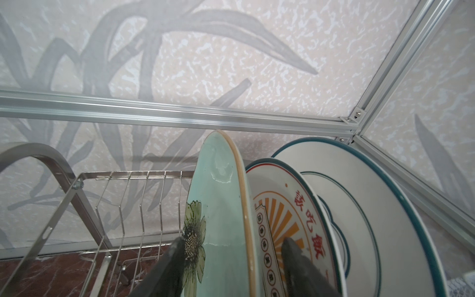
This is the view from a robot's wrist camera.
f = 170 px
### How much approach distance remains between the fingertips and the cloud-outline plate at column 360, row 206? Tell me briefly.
That'd be 1.6 inches.

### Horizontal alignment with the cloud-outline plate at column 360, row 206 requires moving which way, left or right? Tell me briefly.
The answer is right.

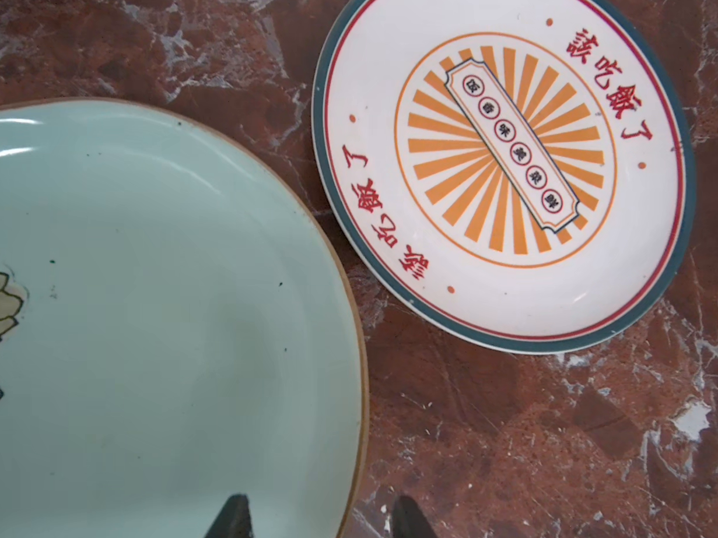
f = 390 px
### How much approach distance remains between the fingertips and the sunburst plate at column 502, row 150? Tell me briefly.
That'd be 5.2 inches.

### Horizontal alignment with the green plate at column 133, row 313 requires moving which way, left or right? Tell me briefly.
The answer is left.

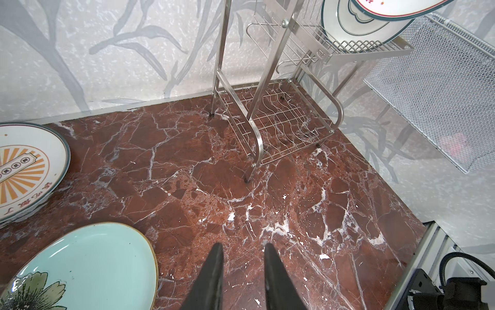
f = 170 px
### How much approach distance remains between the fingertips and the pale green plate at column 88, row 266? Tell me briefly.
That'd be 4.5 inches.

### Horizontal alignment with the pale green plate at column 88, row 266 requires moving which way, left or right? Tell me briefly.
The answer is left.

